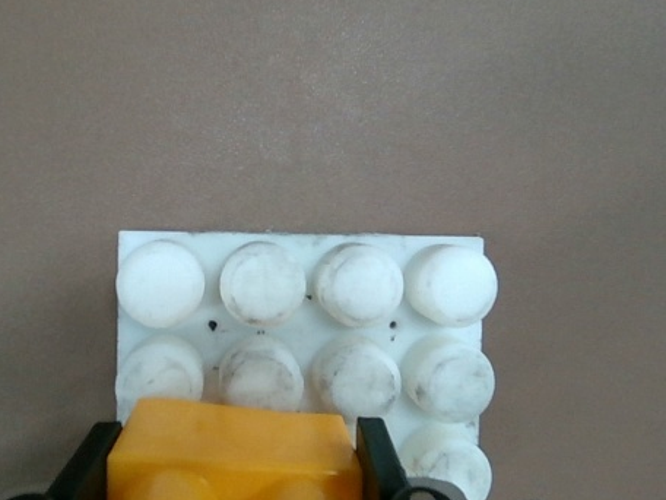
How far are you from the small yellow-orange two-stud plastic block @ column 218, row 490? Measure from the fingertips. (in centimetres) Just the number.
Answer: 2.8
